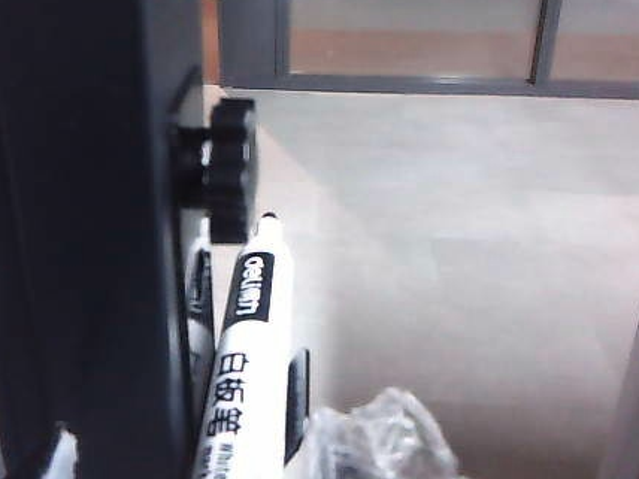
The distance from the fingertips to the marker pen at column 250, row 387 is 2 centimetres.
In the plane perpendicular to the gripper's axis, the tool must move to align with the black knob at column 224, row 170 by 0 centimetres right and 3 centimetres up.
